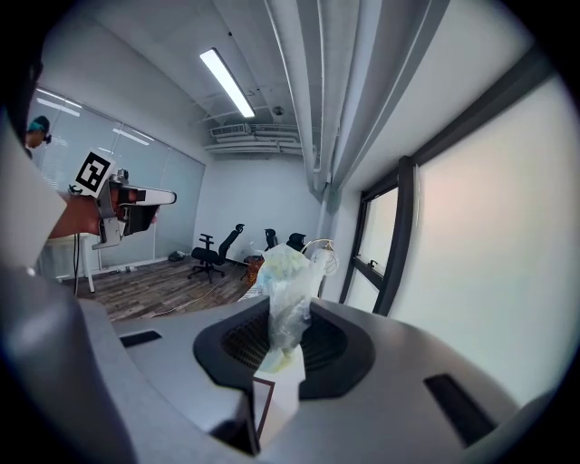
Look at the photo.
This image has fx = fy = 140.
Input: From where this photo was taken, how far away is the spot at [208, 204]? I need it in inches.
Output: 123.5 inches
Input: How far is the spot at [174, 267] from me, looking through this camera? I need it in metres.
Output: 2.185 metres
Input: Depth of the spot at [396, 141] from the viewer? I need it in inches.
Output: 22.9 inches
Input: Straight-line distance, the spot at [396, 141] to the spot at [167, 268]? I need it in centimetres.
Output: 352.7 centimetres
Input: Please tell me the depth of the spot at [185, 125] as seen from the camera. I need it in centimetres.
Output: 208.1 centimetres
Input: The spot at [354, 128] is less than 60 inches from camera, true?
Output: yep
